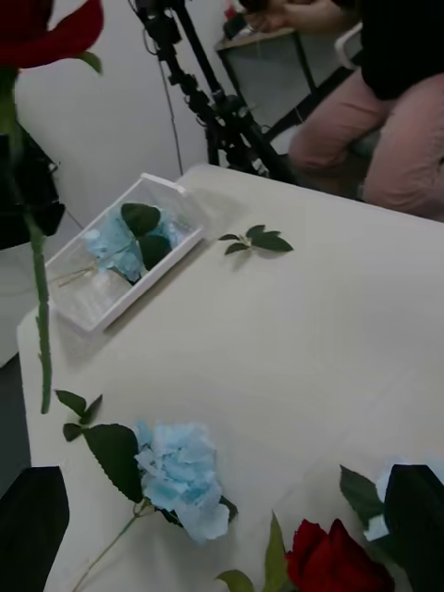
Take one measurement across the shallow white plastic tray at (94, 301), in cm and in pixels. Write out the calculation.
True span ≈ 35.6 cm
Edge pixels: (58, 312), (188, 192)
Apparent span = √((188 - 58)² + (312 - 192)²) = 177 px
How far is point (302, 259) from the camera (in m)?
0.612
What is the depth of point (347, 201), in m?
0.647
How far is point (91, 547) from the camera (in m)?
0.468
